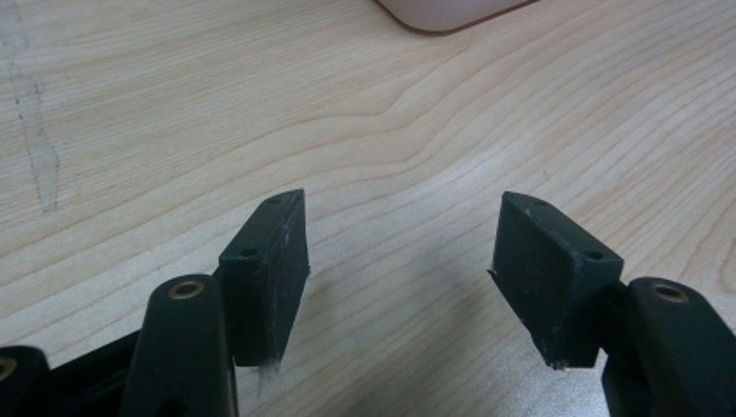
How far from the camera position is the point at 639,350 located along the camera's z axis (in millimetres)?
59

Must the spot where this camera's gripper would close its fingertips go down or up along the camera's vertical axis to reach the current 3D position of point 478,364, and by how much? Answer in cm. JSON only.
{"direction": "down", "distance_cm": 3.5}

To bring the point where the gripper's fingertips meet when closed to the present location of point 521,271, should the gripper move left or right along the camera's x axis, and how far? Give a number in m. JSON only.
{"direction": "right", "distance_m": 0.026}

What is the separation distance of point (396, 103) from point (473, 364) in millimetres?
101

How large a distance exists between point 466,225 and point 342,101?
2.82 inches

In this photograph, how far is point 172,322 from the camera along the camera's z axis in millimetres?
59

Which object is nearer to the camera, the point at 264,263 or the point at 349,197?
the point at 264,263

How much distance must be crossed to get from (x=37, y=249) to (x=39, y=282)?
1.2 centimetres

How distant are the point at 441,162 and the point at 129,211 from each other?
11.1 centimetres

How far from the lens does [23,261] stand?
118mm

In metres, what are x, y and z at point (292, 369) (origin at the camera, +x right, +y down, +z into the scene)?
(-0.021, 0.044, 0.103)

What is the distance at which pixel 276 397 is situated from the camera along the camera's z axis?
0.099m

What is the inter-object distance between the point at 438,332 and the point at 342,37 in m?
0.139

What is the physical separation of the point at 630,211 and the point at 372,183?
0.091 m

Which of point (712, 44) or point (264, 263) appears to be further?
point (712, 44)

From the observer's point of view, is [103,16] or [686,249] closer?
[686,249]

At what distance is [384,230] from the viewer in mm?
125

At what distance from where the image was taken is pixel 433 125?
149 millimetres

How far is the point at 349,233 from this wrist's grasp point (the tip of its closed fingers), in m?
0.019

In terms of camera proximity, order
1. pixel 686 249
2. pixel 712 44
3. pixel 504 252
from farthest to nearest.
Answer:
pixel 712 44
pixel 686 249
pixel 504 252

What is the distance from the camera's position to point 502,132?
147 mm

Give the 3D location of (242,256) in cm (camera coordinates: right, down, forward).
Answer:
(-2.3, 0.9, 7.0)

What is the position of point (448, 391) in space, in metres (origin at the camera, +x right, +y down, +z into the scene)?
(0.021, 0.049, 0.100)

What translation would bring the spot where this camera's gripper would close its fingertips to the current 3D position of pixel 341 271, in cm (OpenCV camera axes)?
(-1.8, 1.2, 0.4)

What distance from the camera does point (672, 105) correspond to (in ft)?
0.516

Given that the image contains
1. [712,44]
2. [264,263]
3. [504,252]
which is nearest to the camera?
[264,263]

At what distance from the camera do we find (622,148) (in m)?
0.145
